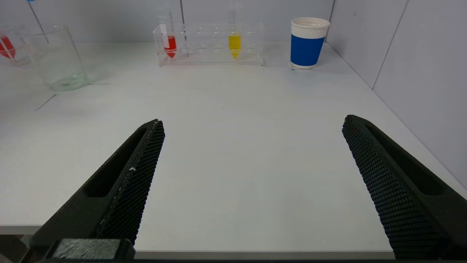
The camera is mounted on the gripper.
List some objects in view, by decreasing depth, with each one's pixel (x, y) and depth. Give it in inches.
1. clear test tube rack: [198, 44], 24.6 in
2. tube with yellow liquid: [234, 39], 20.1 in
3. tube with red liquid: [166, 22], 19.3 in
4. blue white paper cup: [308, 34], 18.3 in
5. clear glass beaker: [51, 49], 15.7 in

